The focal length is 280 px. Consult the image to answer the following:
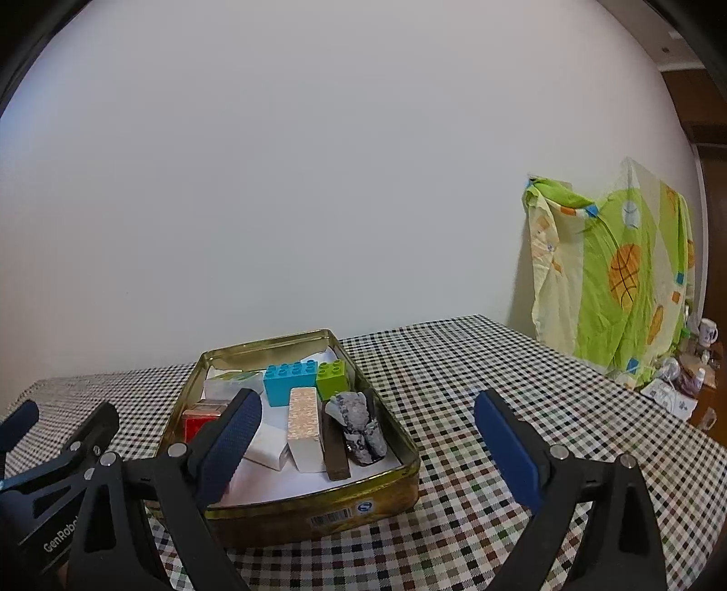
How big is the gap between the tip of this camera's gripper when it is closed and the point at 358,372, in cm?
14.7

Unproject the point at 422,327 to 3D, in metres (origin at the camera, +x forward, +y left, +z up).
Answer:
(0.502, -0.104, -0.030)

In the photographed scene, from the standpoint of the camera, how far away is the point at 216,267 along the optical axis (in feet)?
1.336

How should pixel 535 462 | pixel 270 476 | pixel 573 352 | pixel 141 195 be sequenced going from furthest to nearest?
pixel 573 352 > pixel 141 195 > pixel 270 476 > pixel 535 462

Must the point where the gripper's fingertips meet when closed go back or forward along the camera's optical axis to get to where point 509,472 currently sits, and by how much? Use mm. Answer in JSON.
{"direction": "back", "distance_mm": 59}

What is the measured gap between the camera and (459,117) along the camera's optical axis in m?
0.421

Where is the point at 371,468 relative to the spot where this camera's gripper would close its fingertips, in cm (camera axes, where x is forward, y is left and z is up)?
(6.0, -0.4, -8.2)

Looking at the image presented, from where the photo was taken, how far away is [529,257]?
54.0 centimetres

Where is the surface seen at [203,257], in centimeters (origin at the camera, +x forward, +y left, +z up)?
(39.8, 26.3, 8.6)

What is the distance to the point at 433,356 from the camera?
38.9 cm

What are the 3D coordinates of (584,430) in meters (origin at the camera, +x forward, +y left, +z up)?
(0.182, -0.201, -0.110)

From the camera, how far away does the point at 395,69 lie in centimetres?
36.9

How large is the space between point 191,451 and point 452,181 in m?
0.525

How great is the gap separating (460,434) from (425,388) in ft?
0.293

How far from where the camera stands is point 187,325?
41.6 cm

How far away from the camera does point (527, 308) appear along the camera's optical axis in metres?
0.570

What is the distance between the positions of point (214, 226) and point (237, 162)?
109 mm

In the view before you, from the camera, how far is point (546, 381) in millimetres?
273

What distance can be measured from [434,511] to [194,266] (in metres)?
0.459

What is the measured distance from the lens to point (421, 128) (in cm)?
41.7

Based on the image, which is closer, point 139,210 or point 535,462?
point 535,462

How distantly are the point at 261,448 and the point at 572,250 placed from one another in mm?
634

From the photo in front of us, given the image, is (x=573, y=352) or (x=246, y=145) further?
(x=573, y=352)

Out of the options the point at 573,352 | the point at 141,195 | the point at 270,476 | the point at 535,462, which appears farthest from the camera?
the point at 573,352

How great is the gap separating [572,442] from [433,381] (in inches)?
7.10

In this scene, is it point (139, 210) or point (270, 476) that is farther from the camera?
point (139, 210)

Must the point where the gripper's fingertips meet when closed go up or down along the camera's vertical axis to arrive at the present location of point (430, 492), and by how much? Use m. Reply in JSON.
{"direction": "down", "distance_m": 0.095}
